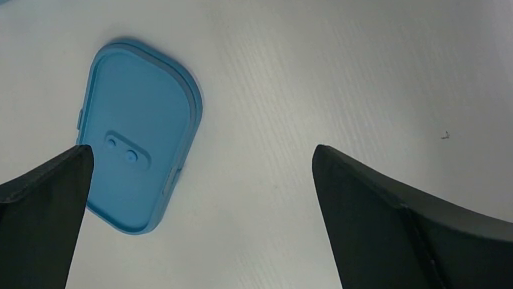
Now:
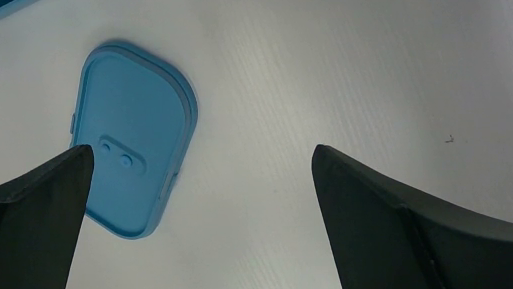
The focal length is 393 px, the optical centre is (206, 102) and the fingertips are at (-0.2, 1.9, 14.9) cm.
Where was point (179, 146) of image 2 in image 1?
[184, 142]
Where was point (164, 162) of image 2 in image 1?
[168, 157]
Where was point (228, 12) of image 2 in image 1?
[233, 11]
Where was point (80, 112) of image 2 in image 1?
[87, 108]
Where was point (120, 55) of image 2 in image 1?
[129, 52]
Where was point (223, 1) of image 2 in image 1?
[228, 0]
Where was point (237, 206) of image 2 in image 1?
[239, 202]
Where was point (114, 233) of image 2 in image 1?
[117, 228]
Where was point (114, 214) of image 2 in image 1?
[117, 209]
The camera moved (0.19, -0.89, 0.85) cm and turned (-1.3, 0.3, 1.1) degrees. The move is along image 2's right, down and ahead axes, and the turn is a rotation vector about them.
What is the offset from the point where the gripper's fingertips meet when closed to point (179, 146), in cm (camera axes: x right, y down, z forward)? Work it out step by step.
Match in image 1: (184, 142)
Lens distortion: small
Corrected for the turn = (184, 142) rotated by (1.3, -0.3, -1.1) degrees = (183, 133)
Shift in y = 133 - 146 = -13 px
Pixels from centre = 133 - 102 = 31 px
Depth = (focal length · move down - pixels from centre · move ahead) / shift = (393 · (-0.89) - 31 · 0.85) / (-13) = (-349.77 - 26.35) / (-13) = -376.12 / (-13) = 28.9 cm
Right of the camera = (x - centre x) · depth / focal length = (179 - 206) · 28.9 / 393 = -2.0 cm
Down from the camera = (y - centre y) · depth / focal length = (146 - 102) · 28.9 / 393 = 3.2 cm
Offset = (right, down, depth) - fingertips = (-2.0, 3.2, 28.9) - (-0.2, 1.9, 14.9) = (-1.8, 1.3, 14.0) cm
Between the fingers? no
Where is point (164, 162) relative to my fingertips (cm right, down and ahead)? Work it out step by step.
Match in image 1: (168, 157)
Lens distortion: small
Corrected for the turn = (168, 157) rotated by (1.3, -0.3, -1.1) degrees = (167, 149)
Shift in y = 149 - 162 = -13 px
Pixels from centre = 149 - 102 = 47 px
Depth = (focal length · move down - pixels from centre · move ahead) / shift = (393 · (-0.89) - 47 · 0.85) / (-13) = (-349.77 - 39.95) / (-13) = -389.72 / (-13) = 30.0 cm
Right of the camera = (x - centre x) · depth / focal length = (164 - 206) · 30.0 / 393 = -3.2 cm
Down from the camera = (y - centre y) · depth / focal length = (162 - 102) · 30.0 / 393 = 4.6 cm
Offset = (right, down, depth) - fingertips = (-3.2, 4.6, 30.0) - (-0.2, 1.9, 14.9) = (-3.0, 2.7, 15.1) cm
Between the fingers? no
